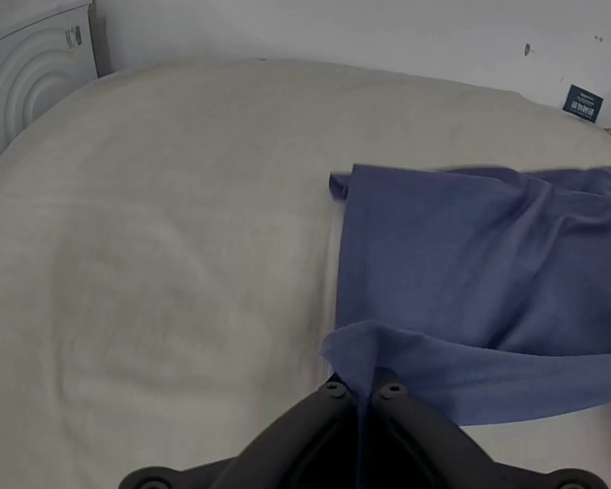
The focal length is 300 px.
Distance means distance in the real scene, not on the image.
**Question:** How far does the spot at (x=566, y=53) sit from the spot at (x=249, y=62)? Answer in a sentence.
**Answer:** The straight-line distance between the spot at (x=249, y=62) and the spot at (x=566, y=53) is 105.0 cm.

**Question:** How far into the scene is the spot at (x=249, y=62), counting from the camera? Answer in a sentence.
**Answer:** The spot at (x=249, y=62) appears at a camera distance of 77.7 cm.

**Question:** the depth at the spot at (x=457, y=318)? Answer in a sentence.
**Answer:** The spot at (x=457, y=318) is at a depth of 18.5 cm.

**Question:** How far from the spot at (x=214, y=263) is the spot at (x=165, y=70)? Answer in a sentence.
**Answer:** The vector from the spot at (x=165, y=70) to the spot at (x=214, y=263) has a length of 82.8 cm.

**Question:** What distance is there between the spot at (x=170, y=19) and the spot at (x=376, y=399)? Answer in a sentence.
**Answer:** The segment joining the spot at (x=170, y=19) and the spot at (x=376, y=399) has a length of 126.2 cm.

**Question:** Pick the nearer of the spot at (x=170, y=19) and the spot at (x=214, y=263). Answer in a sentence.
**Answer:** Between the spot at (x=170, y=19) and the spot at (x=214, y=263), the one more in the foreground is the spot at (x=214, y=263).

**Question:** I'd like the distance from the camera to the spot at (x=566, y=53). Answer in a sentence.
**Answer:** Along the camera's viewing axis, the spot at (x=566, y=53) is 58.2 cm out.

